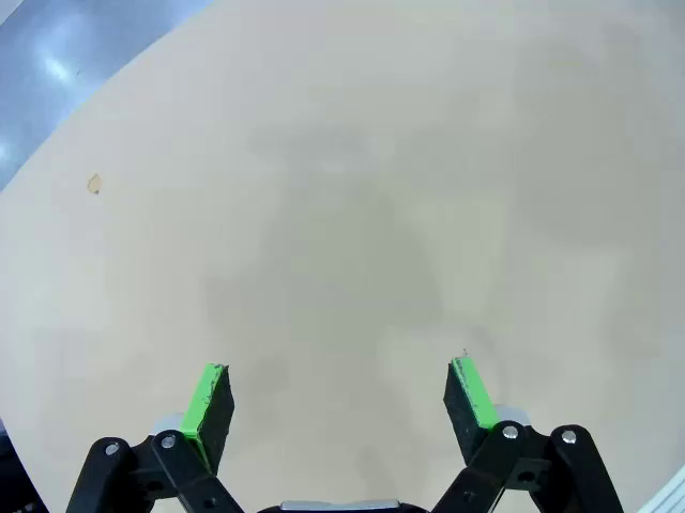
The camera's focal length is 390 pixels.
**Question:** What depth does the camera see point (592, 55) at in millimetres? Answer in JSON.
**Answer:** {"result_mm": 260}

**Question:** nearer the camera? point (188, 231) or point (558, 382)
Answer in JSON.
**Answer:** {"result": "point (558, 382)"}

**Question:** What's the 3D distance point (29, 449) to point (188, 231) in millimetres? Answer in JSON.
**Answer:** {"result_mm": 292}

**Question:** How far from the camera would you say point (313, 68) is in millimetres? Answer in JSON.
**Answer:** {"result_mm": 280}

